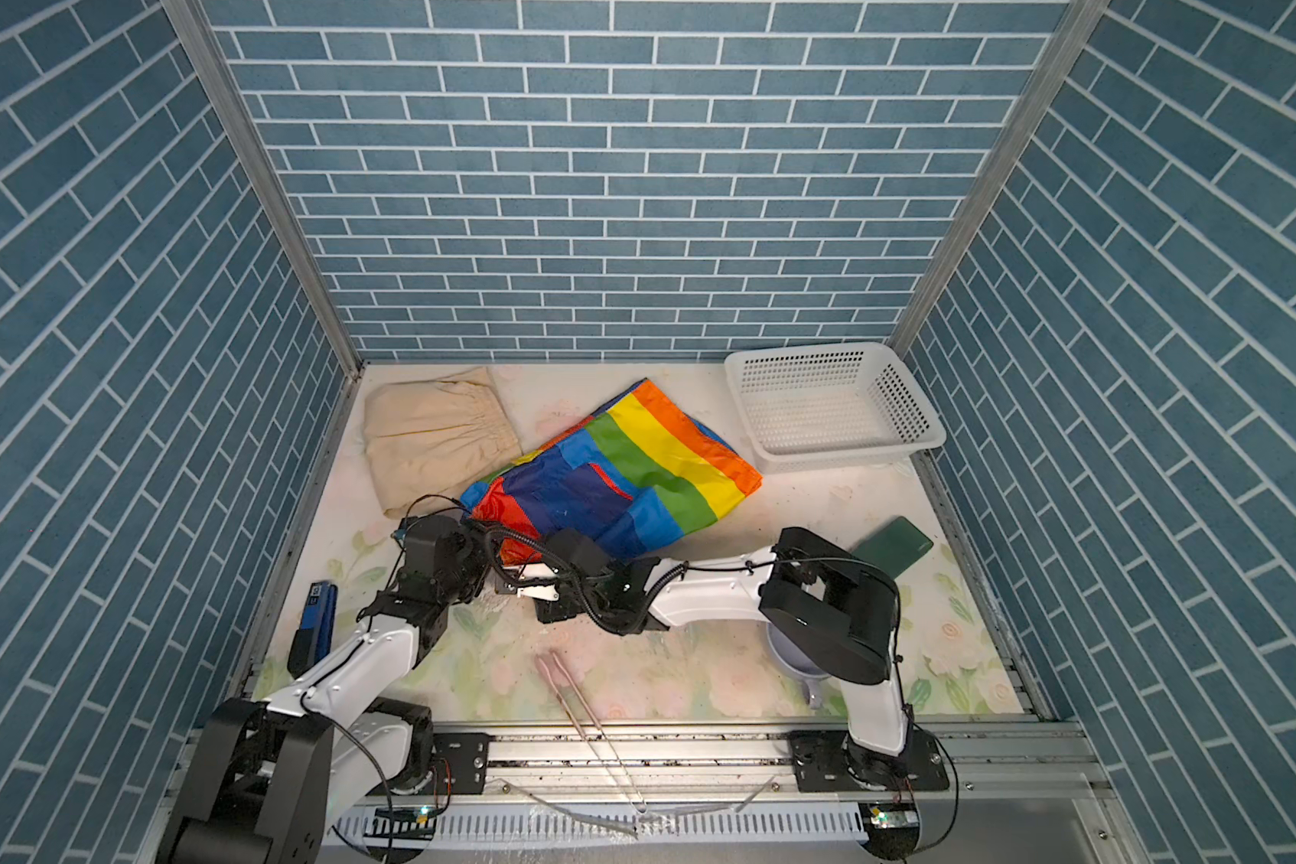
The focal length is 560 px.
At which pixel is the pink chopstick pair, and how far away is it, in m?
(567, 677), 0.798 m
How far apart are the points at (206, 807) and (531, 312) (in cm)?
92.4
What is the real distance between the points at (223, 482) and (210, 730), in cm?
51.7
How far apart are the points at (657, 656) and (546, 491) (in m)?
0.325
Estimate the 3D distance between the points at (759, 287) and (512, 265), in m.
0.491
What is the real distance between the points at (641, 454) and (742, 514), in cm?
21.8
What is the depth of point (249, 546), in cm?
91.2
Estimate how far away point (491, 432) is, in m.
1.066
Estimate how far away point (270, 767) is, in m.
0.453
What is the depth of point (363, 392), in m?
1.197
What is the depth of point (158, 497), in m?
0.722
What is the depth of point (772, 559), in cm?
53.9
